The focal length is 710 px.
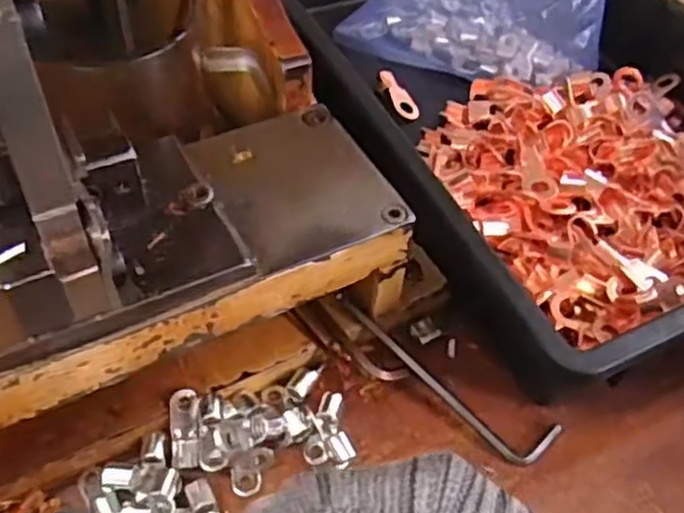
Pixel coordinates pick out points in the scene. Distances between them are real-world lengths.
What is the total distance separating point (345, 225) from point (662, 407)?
182 mm

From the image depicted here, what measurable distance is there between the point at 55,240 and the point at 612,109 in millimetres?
362

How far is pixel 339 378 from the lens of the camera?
339mm

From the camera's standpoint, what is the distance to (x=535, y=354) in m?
0.30

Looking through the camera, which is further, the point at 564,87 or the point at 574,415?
the point at 564,87

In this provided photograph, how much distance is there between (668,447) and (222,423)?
206 mm

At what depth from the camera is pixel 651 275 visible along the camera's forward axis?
0.35 m

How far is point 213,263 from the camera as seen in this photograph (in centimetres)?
26.5

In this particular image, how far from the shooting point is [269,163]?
314 mm

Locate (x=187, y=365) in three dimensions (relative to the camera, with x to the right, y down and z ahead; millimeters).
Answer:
(-71, 50, 327)

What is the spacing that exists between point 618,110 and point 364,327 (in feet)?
0.76

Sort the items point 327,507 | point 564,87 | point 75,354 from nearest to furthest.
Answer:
point 327,507, point 75,354, point 564,87

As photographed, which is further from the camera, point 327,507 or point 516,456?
point 516,456

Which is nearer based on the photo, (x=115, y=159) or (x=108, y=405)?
(x=115, y=159)

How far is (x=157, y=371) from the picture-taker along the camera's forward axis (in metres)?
0.33

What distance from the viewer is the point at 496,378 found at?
0.35 meters

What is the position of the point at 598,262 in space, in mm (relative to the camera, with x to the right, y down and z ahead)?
(129, 3, 356)

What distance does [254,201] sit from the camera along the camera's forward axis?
299 millimetres

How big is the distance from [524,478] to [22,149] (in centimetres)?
24.7

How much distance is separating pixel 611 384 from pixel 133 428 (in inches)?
8.77

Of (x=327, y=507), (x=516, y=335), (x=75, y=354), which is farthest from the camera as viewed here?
(x=516, y=335)

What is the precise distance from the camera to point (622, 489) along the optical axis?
31.6cm

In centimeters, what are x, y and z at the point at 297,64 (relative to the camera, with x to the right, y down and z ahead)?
(-2.1, -9.2, 34.1)
